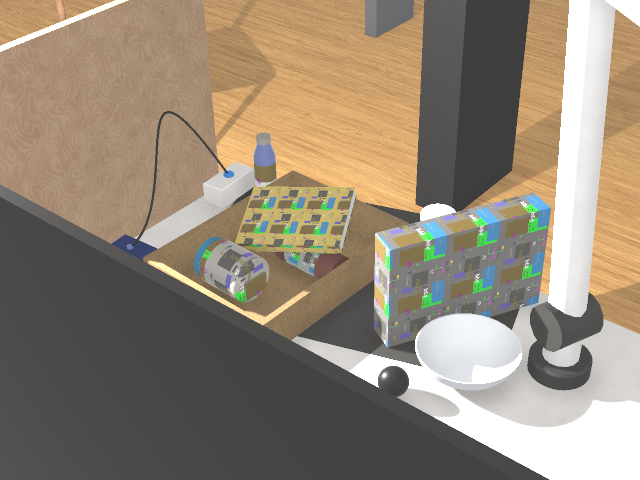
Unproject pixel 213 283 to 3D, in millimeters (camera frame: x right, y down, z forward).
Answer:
(-193, 79, 1806)

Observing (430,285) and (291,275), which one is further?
(291,275)

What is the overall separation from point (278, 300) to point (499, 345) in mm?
408

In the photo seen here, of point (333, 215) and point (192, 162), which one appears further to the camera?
point (192, 162)

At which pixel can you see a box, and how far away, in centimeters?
(459,265), 166.8 centimeters

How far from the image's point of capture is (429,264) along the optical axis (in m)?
1.639

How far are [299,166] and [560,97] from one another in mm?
1217

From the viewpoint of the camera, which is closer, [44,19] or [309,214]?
[309,214]

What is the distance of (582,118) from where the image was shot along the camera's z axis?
4.530ft

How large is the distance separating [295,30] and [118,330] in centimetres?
367.8

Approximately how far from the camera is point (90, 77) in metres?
1.910

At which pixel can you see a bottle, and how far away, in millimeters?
(264, 161), 2036 millimeters

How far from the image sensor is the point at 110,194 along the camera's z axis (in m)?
2.064

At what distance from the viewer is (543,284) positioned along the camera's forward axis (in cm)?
315.9

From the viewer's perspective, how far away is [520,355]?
5.285ft

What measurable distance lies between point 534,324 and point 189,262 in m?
0.668

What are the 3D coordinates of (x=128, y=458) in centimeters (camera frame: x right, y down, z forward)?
(-29.1, 33.2, 151.5)

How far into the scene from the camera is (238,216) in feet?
6.410

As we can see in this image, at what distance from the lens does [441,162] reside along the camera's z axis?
3375mm
